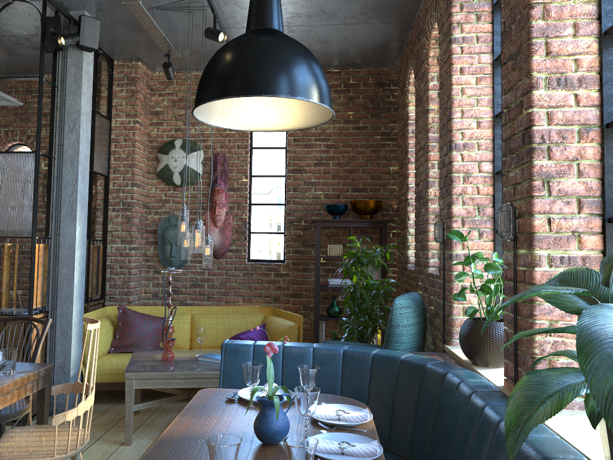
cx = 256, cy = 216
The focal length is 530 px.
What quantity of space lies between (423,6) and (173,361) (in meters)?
3.33

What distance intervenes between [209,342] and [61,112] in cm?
255

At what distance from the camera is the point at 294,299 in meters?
5.54

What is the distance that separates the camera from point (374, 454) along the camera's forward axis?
1802mm

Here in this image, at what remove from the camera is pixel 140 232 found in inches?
220

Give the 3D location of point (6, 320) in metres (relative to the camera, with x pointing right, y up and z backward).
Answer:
(-1.57, -0.65, -3.33)

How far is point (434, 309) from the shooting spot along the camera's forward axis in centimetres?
357

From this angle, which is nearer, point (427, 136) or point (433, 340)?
point (433, 340)

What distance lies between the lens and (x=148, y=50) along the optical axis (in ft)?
17.3

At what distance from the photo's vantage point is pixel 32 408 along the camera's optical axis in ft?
13.4

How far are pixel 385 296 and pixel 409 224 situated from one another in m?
0.73

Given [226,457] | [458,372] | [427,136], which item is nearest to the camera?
[226,457]

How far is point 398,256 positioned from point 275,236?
1303mm

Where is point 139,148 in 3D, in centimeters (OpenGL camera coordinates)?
(-123, 71, -553)

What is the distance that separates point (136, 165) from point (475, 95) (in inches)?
136

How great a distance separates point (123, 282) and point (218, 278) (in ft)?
3.24

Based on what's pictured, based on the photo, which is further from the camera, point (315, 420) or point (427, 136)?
point (427, 136)

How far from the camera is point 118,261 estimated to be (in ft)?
17.8

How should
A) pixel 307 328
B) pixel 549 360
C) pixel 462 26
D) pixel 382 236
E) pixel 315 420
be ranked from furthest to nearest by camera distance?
pixel 307 328
pixel 382 236
pixel 462 26
pixel 315 420
pixel 549 360

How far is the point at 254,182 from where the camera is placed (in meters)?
5.80

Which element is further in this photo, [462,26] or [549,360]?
[462,26]

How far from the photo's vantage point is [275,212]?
5.75 metres

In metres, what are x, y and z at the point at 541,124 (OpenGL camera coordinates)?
(1.05, 0.34, -1.95)
